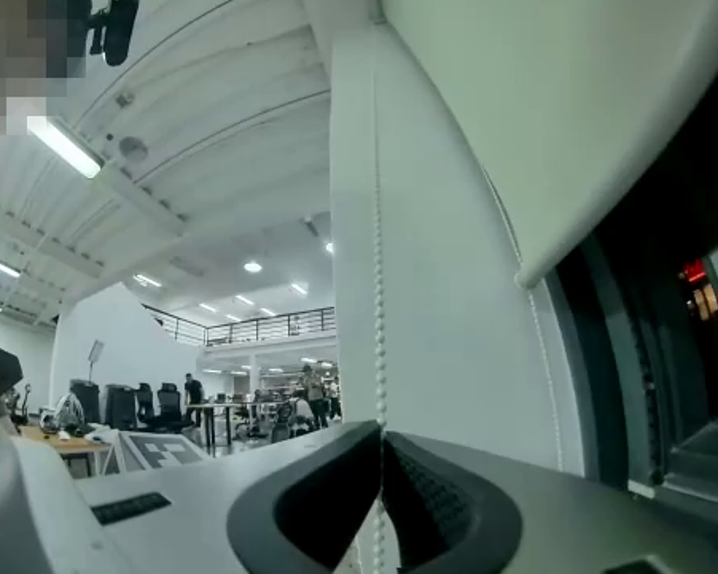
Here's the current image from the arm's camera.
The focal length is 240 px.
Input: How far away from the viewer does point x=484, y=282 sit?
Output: 23.6 centimetres.
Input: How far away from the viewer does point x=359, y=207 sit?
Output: 31.6 centimetres.
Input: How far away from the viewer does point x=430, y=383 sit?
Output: 21.6 centimetres.
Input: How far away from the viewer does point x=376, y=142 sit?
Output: 36.3 centimetres.
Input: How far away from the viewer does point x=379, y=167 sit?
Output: 33.7 centimetres.
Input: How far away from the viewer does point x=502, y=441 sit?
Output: 17.8 centimetres.
